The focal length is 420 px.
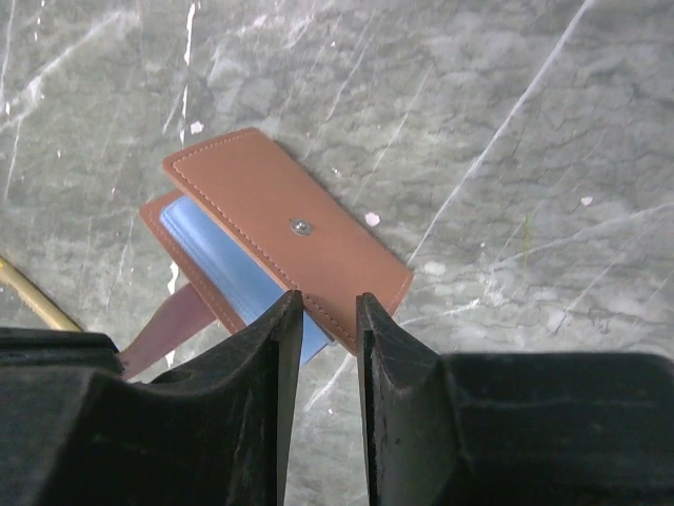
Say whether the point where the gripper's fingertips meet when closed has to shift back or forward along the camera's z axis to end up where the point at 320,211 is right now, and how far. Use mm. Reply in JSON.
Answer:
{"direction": "forward", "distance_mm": 40}

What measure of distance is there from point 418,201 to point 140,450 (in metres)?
0.177

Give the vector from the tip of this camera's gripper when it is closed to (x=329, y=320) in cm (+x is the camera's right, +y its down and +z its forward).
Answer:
(-0.3, 0.9, 0.0)

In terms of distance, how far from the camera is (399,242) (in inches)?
8.26

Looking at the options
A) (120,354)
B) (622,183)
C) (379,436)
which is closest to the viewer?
(379,436)

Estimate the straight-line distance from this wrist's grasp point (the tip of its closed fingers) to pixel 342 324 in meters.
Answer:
0.010

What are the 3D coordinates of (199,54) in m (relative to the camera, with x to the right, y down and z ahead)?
(-0.079, -0.106, 0.223)

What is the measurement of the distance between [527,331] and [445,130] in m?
0.104

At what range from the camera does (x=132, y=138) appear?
0.245 metres

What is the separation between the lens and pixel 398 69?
0.195 meters

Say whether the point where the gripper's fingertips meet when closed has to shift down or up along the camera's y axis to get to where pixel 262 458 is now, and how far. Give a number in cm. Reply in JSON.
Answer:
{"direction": "down", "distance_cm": 2.5}

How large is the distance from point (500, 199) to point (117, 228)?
0.745ft

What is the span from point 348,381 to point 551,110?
170 millimetres

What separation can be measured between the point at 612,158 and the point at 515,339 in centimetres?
9.3

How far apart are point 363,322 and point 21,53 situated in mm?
291

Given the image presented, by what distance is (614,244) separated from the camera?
182mm

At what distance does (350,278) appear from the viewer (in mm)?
170

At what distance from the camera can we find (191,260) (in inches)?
7.29

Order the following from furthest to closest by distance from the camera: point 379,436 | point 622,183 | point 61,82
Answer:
point 61,82, point 622,183, point 379,436

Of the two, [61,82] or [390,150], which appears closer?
[390,150]

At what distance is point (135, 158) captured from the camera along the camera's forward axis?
247 millimetres

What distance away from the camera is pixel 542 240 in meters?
0.190

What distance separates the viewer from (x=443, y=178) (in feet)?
0.650

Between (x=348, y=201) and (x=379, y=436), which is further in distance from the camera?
(x=348, y=201)

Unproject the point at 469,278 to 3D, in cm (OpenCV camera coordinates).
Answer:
(6.1, 1.4, 20.3)

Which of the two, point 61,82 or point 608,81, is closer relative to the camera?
point 608,81

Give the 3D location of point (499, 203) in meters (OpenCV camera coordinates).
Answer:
(0.072, -0.021, 0.193)
